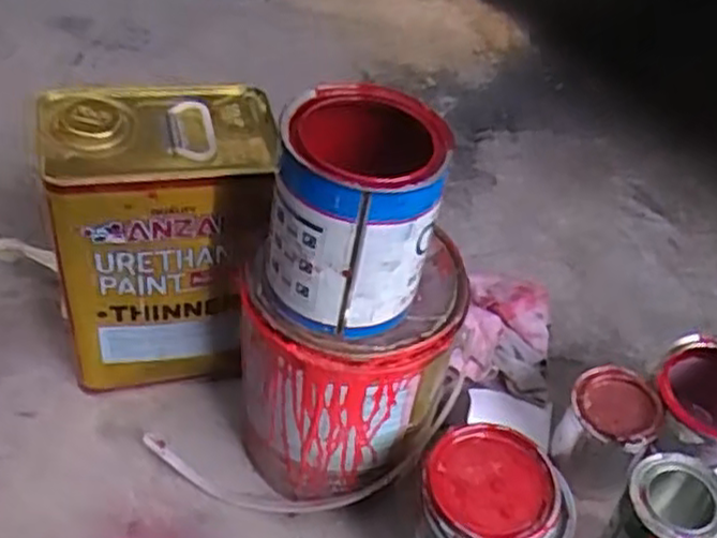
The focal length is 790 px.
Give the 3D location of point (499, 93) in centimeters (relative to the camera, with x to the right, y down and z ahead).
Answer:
(18.5, -22.9, 102.0)

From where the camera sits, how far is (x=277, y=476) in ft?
2.07

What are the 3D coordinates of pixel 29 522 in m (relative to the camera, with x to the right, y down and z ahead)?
(-0.251, 0.193, 0.614)

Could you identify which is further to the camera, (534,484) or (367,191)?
(534,484)

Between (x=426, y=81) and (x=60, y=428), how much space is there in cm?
65.5

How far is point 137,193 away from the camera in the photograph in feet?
1.69

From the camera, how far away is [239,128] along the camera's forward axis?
0.56m

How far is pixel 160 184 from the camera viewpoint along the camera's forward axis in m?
0.52

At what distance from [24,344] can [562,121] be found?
694 mm

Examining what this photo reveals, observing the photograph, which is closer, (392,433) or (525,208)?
(392,433)

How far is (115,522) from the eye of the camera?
0.61 meters

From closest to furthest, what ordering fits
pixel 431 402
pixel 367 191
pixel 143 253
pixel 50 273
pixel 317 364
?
pixel 367 191
pixel 317 364
pixel 143 253
pixel 431 402
pixel 50 273

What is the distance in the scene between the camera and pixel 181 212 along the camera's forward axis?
21.30 inches

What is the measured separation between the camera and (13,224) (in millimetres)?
759

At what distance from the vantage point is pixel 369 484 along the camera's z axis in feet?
2.02

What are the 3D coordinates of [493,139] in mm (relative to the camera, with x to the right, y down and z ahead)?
(169, -162, 980)

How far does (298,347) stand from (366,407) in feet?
0.23

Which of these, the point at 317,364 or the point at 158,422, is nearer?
the point at 317,364

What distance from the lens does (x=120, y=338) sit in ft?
2.05

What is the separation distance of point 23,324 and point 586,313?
54.3cm

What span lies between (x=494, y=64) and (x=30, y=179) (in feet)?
2.26

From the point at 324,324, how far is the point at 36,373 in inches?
12.54

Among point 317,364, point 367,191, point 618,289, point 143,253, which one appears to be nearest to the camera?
point 367,191
